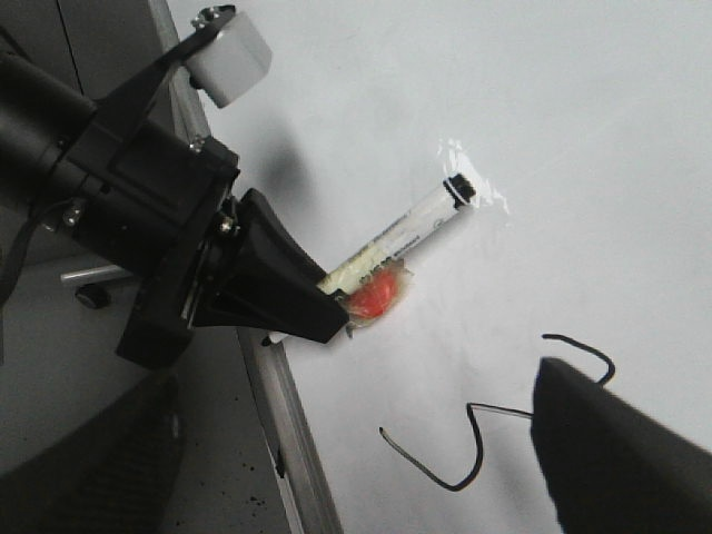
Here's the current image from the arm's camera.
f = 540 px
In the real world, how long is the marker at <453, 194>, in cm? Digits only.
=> 8.5
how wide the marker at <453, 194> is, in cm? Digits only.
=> 1.5
